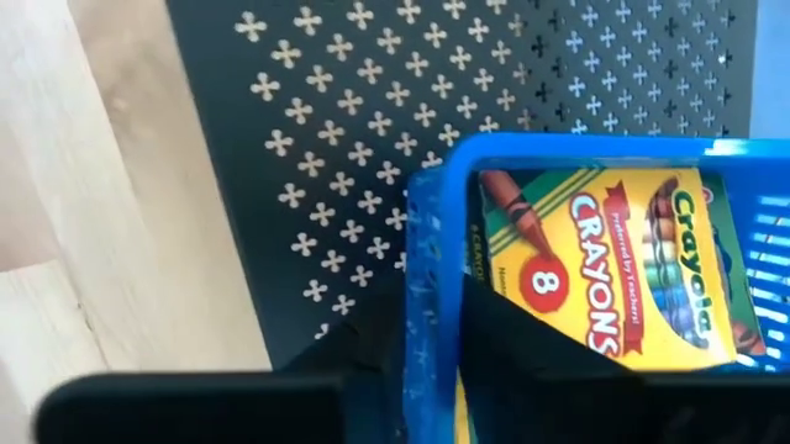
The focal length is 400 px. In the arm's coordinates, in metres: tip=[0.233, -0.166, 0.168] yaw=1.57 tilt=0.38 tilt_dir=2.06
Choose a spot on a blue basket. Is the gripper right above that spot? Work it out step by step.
Blue basket: pixel (580, 148)
Going straight down, the gripper lands at: (395, 258)
Error right in the image ≈ 0.024 m
Error up in the image ≈ 0.038 m
Image right, in the arm's axes = (cos(yaw), sin(yaw)) = (cos(1.57), sin(1.57)) = (0.001, 1.000)
Image up, in the arm's axes = (-sin(yaw), cos(yaw)) = (-1.000, 0.001)
Move = error right · image right + error up · image up = 0.024 · (0.001, 1.000) + 0.038 · (-1.000, 0.001) = (-0.038, 0.024) m
New position = tip + move = (0.233, -0.166) + (-0.038, 0.024) = (0.195, -0.142) m
Distance to move = √((-0.038)² + 0.024²) = 0.045 m
Lined up (within 0.02 m)? 0.045 ≥ 0.02, so no
